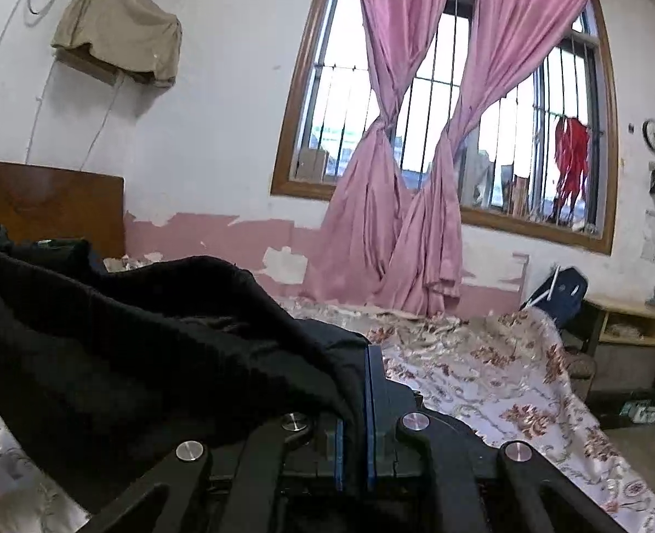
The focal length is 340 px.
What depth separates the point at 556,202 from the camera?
1.403 m

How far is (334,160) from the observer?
1552 mm

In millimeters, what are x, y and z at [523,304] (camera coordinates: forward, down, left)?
(1400, 180, -922)

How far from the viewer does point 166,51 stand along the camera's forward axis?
1416 mm

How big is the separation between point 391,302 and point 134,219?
144.2cm

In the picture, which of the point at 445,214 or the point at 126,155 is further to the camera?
the point at 126,155

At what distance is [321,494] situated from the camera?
64 mm

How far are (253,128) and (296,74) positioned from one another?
1.113ft

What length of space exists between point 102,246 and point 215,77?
1.039 m

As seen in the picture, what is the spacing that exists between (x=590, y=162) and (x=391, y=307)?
1330 millimetres

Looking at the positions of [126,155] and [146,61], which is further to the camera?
[126,155]

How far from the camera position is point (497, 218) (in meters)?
1.405

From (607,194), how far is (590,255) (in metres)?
0.349

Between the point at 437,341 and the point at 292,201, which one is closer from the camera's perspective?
the point at 437,341

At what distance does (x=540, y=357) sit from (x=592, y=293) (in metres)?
0.745

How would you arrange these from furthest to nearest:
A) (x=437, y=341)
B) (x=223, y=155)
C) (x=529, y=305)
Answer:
(x=223, y=155)
(x=529, y=305)
(x=437, y=341)

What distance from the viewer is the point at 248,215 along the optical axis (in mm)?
1576

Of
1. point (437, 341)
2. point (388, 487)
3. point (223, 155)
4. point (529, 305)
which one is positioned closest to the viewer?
point (388, 487)

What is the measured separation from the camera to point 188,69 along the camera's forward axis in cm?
151.9

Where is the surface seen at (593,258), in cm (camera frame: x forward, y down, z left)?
(133.9, -4.5, -135.2)

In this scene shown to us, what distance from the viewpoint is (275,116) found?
1501 mm

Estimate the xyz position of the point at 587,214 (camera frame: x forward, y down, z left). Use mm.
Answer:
(1374, -281, -1351)

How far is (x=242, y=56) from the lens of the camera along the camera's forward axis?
1480mm
